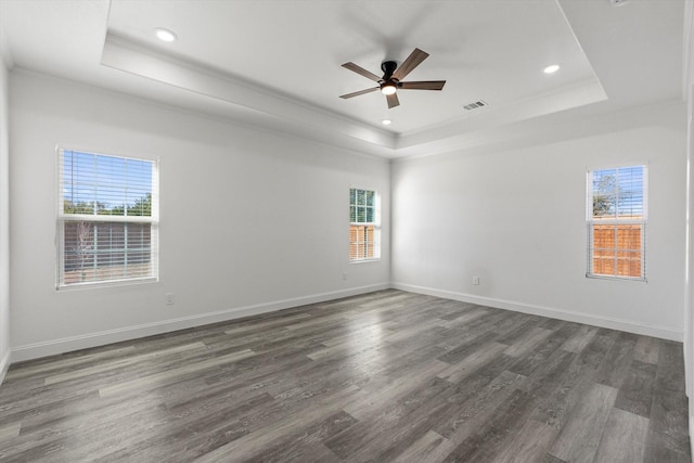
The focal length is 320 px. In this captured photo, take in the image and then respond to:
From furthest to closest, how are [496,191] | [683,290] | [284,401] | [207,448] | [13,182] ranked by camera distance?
[496,191] → [683,290] → [13,182] → [284,401] → [207,448]

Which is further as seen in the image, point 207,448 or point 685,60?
point 685,60

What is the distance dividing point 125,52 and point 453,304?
5380 mm

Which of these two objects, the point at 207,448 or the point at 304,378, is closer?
the point at 207,448

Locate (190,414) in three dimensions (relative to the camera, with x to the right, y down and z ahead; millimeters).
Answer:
(-1063, 1243, 2162)

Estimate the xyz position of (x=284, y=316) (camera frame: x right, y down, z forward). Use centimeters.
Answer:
(-89, 121, 457)

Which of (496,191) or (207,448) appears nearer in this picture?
(207,448)

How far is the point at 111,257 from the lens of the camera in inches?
138

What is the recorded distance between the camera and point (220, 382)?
262cm

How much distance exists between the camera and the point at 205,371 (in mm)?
2818

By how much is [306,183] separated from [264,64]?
6.92 feet

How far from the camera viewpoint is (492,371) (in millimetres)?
2826

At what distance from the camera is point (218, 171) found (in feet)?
14.0

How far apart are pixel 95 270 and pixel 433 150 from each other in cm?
527

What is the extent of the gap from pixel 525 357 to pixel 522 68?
9.88 ft

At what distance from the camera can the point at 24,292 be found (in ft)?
9.91

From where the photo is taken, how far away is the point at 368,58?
328cm

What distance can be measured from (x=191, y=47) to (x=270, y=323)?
3241 mm

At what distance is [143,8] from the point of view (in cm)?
254

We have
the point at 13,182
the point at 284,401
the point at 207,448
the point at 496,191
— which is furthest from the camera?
the point at 496,191

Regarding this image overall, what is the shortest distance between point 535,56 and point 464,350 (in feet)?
10.1

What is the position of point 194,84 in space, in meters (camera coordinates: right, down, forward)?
(-1.66, -1.61, 3.48)

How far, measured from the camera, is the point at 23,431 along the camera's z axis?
198 centimetres
